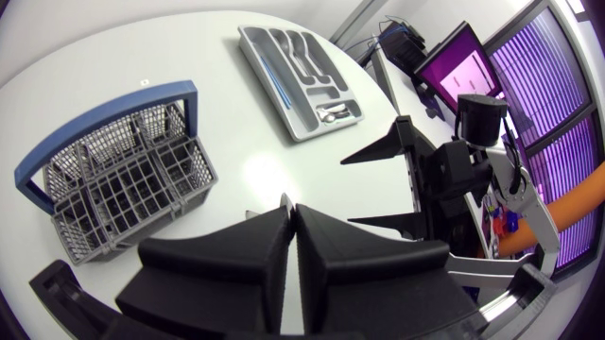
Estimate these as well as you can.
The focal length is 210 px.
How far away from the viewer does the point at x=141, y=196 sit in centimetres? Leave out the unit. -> 19.9
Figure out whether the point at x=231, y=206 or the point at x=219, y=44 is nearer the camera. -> point at x=231, y=206
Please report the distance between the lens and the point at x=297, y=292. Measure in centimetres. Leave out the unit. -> 33.0
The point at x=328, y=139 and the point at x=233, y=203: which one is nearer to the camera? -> point at x=233, y=203
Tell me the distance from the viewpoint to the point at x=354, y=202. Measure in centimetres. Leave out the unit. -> 48.9
